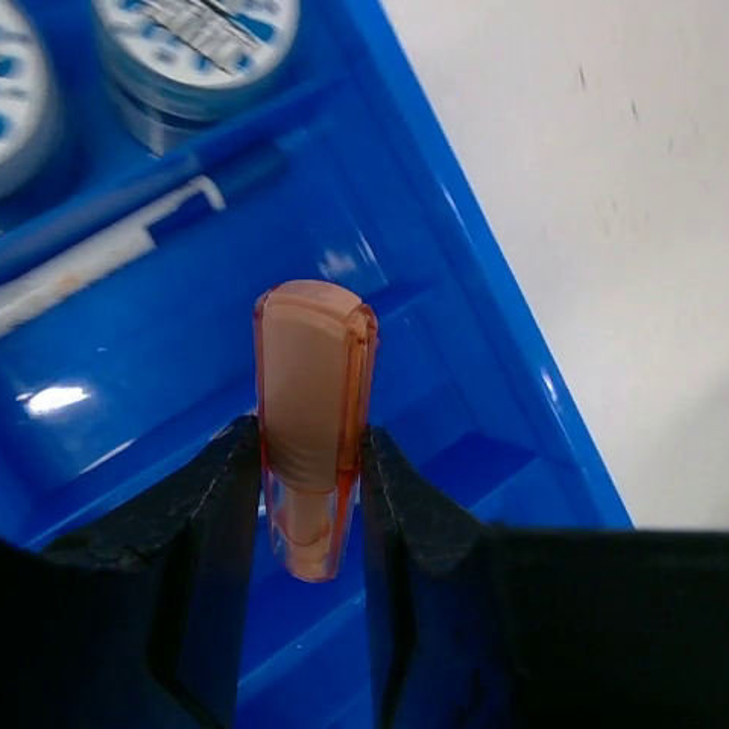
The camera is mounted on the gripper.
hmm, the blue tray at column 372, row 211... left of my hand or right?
right
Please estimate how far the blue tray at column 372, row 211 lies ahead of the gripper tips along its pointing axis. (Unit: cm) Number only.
13.2
